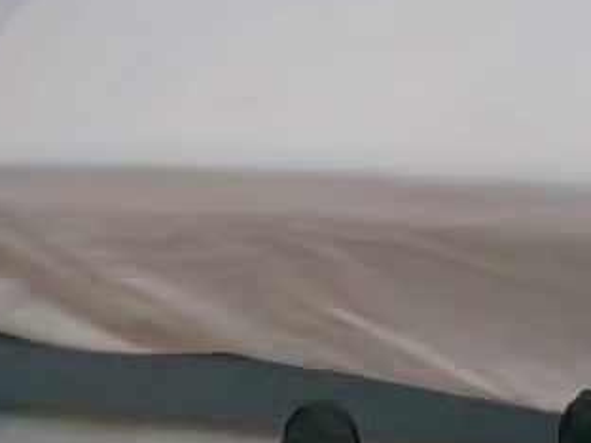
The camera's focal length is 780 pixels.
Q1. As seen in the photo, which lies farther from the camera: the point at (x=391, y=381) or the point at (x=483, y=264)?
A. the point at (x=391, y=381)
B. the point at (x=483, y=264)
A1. A.

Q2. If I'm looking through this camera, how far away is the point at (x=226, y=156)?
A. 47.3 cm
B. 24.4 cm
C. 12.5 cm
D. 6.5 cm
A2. A.

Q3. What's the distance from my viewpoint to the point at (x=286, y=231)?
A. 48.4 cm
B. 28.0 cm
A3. A.

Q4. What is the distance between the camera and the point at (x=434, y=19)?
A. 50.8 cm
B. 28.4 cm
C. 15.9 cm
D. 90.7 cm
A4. A.

